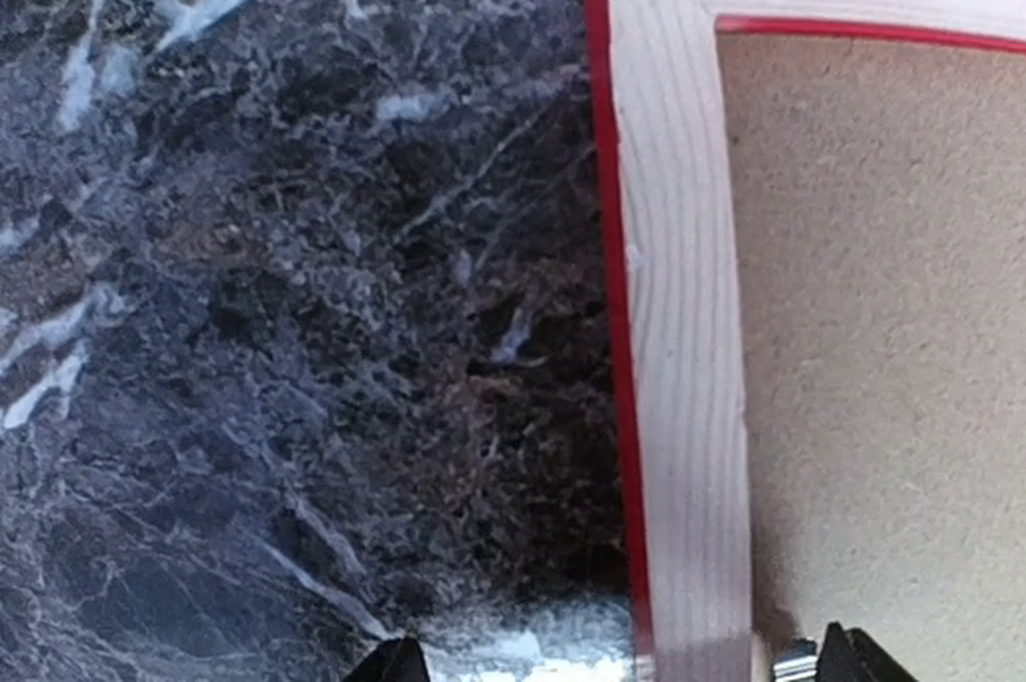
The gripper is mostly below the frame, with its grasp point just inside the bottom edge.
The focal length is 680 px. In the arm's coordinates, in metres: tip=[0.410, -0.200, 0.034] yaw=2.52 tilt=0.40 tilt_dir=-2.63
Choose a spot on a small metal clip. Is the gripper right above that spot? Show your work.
Small metal clip: at (794, 671)
Where the gripper would land: (604, 616)
Error right in the image ≈ 0.032 m
Error up in the image ≈ -0.010 m
Image right, in the arm's axes = (cos(yaw), sin(yaw)) = (cos(2.52), sin(2.52)) = (-0.813, 0.582)
Image up, in the arm's axes = (-sin(yaw), cos(yaw)) = (-0.582, -0.813)
Move = error right · image right + error up · image up = 0.032 · (-0.813, 0.582) + (-0.010) · (-0.582, -0.813) = (-0.020, 0.027) m
New position = tip + move = (0.410, -0.200) + (-0.020, 0.027) = (0.390, -0.173) m
Distance to move = √((-0.020)² + 0.027²) = 0.034 m
Lined up (within 0.02 m)? 0.034 ≥ 0.02, so no
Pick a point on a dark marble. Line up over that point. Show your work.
Dark marble: at (302, 395)
Where the gripper would land: (604, 616)
Error right in the image ≈ -0.048 m
Error up in the image ≈ 0.042 m
Image right, in the arm's axes = (cos(yaw), sin(yaw)) = (cos(2.52), sin(2.52)) = (-0.813, 0.582)
Image up, in the arm's axes = (-sin(yaw), cos(yaw)) = (-0.582, -0.813)
Move = error right · image right + error up · image up = -0.048 · (-0.813, 0.582) + 0.042 · (-0.582, -0.813) = (0.015, -0.062) m
New position = tip + move = (0.410, -0.200) + (0.015, -0.062) = (0.425, -0.262) m
Distance to move = √(0.015² + (-0.062)²) = 0.064 m
Lined up before the move (within 0.02 m)? 0.064 ≥ 0.02, so no
